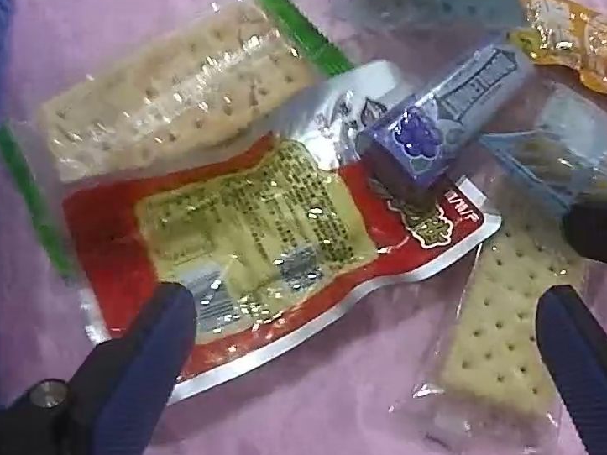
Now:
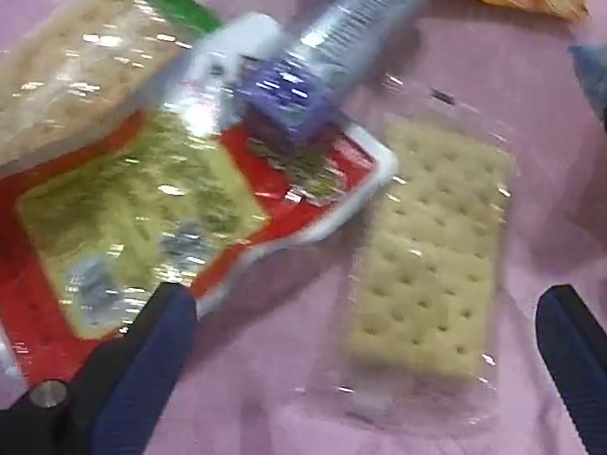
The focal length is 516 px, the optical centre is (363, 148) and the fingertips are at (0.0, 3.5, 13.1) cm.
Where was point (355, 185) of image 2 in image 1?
[461, 234]
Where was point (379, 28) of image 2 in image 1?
[498, 95]
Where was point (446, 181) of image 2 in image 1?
[540, 241]
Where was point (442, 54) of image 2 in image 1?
[547, 128]
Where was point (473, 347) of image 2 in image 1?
[545, 388]
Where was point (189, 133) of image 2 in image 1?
[312, 163]
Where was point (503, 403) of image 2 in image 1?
[563, 439]
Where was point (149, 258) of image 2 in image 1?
[263, 275]
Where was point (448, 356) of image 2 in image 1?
[524, 394]
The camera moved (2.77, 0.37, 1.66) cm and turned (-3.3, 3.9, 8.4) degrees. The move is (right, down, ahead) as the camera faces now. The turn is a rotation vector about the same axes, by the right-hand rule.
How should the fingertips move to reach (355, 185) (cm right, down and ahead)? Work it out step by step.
In image 1: (461, 234)
Lens distortion: small
With the camera's turn undone = (461, 234) rotated by (3.3, -3.9, -8.4) degrees = (434, 191)
Disparity in x = 434 - 355 = 79 px
Pixels from centre = 434 - 363 = 71 px
Depth = (focal length * move right - pixels from centre * move ahead) / disparity = (516 * 2.77 - 71 * 1.66) / 79 = (1429.32 - 117.86) / 79 = 1311.46 / 79 = 16.6 cm
Right of the camera = (x - centre x) * depth / focal length = (355 - 363) * 16.6 / 516 = -0.3 cm
Down from the camera = (y - centre y) * depth / focal length = (185 - 148) * 16.6 / 516 = 1.2 cm
Offset = (right, down, depth) - fingertips = (-0.3, 1.2, 16.6) - (0.0, 3.5, 13.1) = (-0.3, -2.3, 3.5) cm
Between the fingers? no
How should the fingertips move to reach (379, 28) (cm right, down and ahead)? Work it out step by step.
In image 1: (498, 95)
Lens distortion: small
With the camera's turn undone = (498, 95) rotated by (3.3, -3.9, -8.4) degrees = (451, 49)
Disparity in x = 451 - 379 = 72 px
Pixels from centre = 451 - 363 = 88 px
Depth = (focal length * move right - pixels from centre * move ahead) / disparity = (516 * 2.77 - 88 * 1.66) / 72 = (1429.32 - 146.08) / 72 = 1283.24 / 72 = 17.8 cm
Right of the camera = (x - centre x) * depth / focal length = (379 - 363) * 17.8 / 516 = 0.6 cm
Down from the camera = (y - centre y) * depth / focal length = (28 - 148) * 17.8 / 516 = -4.1 cm
Offset = (right, down, depth) - fingertips = (0.6, -4.1, 17.8) - (0.0, 3.5, 13.1) = (0.6, -7.6, 4.7) cm
Between the fingers? no
